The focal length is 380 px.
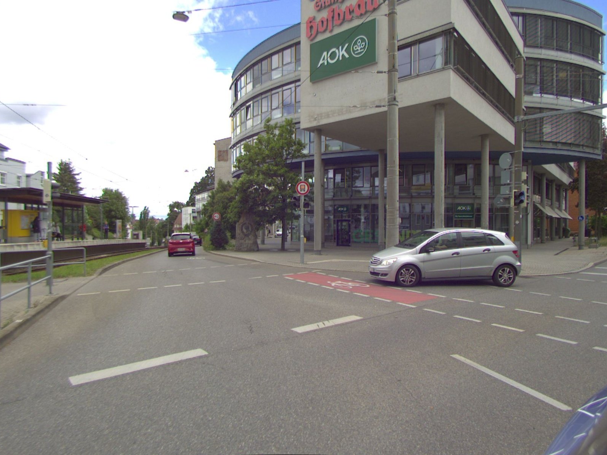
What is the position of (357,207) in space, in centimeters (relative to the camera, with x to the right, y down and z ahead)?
(461, -164, 3245)

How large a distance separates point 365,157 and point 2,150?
45.4m

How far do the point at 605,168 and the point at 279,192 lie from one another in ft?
107

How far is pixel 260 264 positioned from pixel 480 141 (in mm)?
18178

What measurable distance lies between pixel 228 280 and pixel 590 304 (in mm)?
8571

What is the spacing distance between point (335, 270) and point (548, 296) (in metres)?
6.55

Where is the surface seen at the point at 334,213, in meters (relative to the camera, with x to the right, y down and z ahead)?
(2.64, -1.19, 32.91)

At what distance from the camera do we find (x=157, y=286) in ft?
32.2

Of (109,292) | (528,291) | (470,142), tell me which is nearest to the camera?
(109,292)

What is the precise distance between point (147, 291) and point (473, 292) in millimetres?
8000

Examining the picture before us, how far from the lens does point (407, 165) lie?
35451 mm

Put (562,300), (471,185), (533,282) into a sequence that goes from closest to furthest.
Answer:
1. (562,300)
2. (533,282)
3. (471,185)

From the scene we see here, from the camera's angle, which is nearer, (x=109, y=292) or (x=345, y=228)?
(x=109, y=292)

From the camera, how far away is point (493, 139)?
24748 mm

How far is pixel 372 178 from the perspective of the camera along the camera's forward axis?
3144cm

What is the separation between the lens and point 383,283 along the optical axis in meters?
10.8

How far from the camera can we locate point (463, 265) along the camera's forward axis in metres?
10.5

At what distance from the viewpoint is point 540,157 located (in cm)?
3148

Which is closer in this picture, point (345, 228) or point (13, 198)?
point (13, 198)

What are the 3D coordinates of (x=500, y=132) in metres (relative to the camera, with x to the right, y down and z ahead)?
(11.67, -5.45, 22.78)

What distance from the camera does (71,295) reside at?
8326 mm

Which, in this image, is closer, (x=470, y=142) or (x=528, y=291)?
(x=528, y=291)

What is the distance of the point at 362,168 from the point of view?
1373 inches
